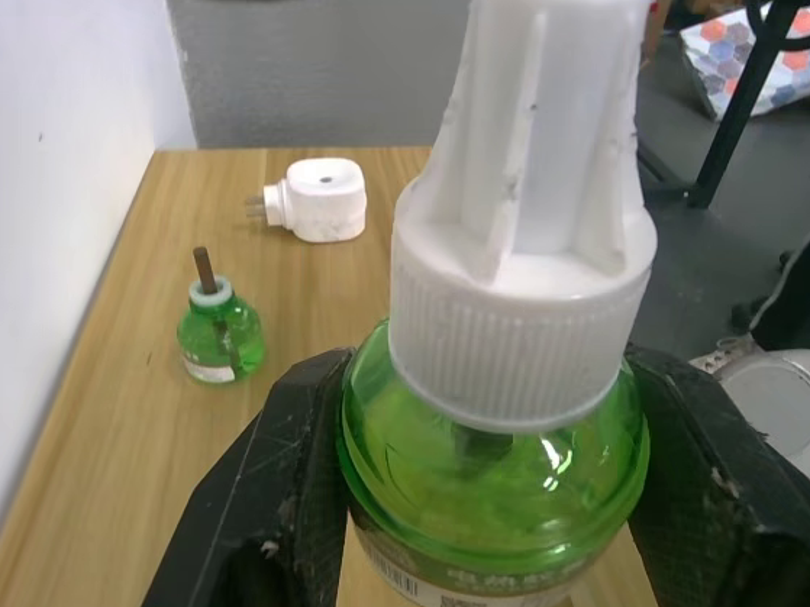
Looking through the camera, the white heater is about 379 mm away.
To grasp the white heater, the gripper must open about 57 mm.
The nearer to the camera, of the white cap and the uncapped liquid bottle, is the white cap.
